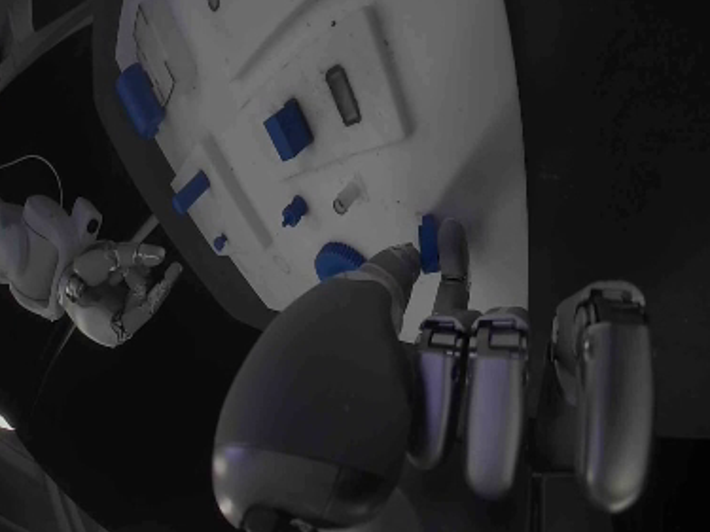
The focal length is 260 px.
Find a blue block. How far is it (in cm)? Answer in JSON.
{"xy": [288, 131], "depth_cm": 11.5}
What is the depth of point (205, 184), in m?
0.19
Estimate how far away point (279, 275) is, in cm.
27.2
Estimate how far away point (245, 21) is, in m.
0.09
